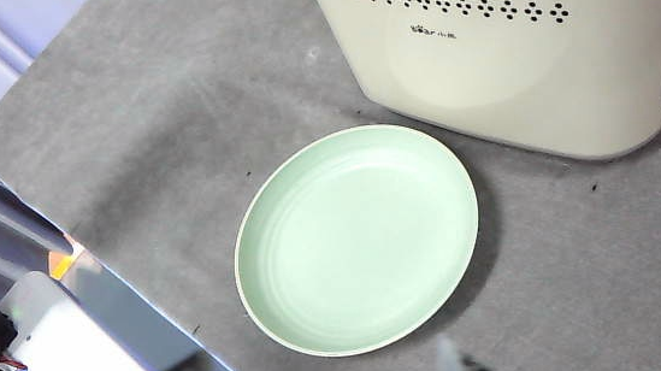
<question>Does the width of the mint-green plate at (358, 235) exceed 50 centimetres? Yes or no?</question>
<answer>No</answer>
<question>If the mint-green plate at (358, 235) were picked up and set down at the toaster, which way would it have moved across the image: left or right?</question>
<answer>Right</answer>
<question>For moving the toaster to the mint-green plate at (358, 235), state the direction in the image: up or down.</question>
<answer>Down</answer>
